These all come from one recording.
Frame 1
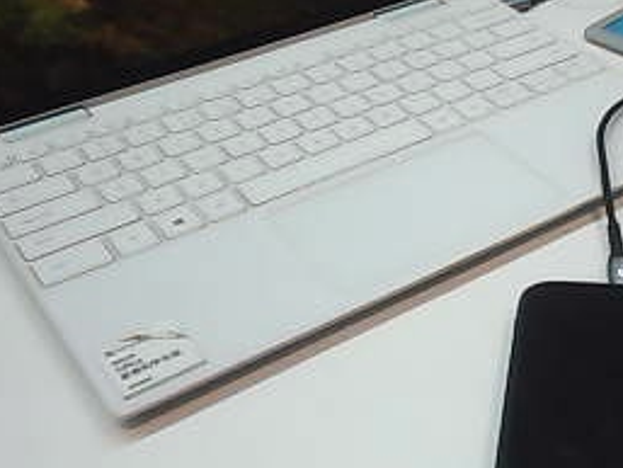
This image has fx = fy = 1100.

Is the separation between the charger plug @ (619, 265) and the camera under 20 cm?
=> no
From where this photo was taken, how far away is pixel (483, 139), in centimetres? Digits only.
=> 50.8
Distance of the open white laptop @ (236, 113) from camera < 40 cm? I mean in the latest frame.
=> no
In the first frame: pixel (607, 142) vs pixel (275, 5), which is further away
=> pixel (275, 5)
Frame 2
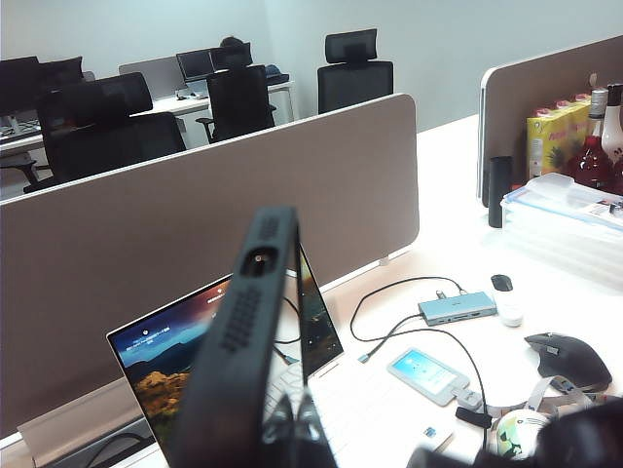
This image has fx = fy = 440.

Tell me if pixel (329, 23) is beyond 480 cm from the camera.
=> no
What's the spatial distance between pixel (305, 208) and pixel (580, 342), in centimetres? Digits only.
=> 46.9
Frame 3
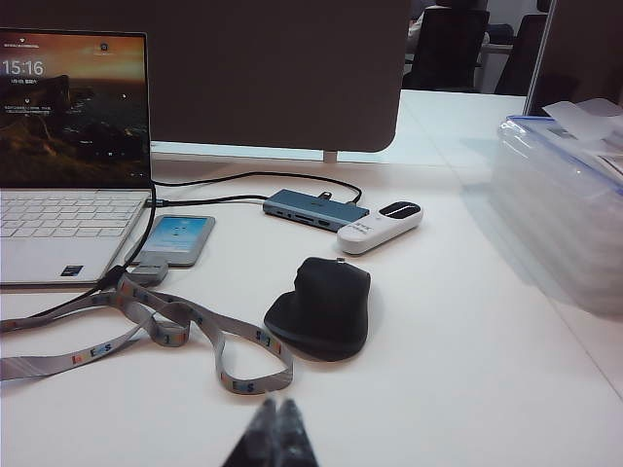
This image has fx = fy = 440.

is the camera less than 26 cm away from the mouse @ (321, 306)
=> no
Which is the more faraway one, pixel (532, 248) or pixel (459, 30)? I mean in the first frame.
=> pixel (459, 30)
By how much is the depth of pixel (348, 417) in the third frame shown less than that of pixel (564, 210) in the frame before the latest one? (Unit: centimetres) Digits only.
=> 54.0
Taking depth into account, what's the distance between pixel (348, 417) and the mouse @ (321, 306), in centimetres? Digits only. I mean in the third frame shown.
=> 8.1
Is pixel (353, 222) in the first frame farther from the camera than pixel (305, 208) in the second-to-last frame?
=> no
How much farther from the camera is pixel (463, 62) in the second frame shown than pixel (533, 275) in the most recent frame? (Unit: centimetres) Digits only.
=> 226.8
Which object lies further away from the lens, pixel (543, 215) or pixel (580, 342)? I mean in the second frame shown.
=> pixel (543, 215)
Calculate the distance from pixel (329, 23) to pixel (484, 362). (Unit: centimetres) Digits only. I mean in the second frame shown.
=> 371.3
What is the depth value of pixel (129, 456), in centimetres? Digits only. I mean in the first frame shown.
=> 38.8
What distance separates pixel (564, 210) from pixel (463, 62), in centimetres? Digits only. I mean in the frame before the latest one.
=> 219.0
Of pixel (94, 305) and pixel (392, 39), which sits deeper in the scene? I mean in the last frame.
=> pixel (392, 39)
